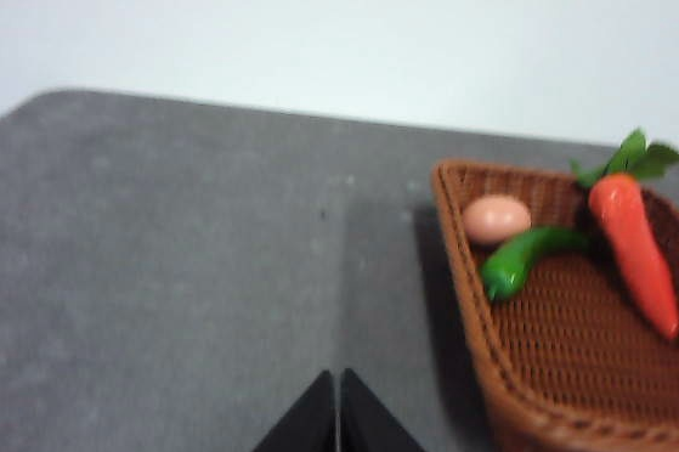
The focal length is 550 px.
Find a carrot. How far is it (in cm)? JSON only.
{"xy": [616, 205], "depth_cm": 42.1}
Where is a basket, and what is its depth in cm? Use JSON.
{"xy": [594, 400], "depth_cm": 31.4}
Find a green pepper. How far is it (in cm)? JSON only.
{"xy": [505, 270], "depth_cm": 36.7}
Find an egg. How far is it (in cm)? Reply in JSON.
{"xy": [494, 218], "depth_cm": 42.9}
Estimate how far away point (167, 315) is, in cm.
34.9
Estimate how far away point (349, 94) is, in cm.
70.9
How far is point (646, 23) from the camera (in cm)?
67.0
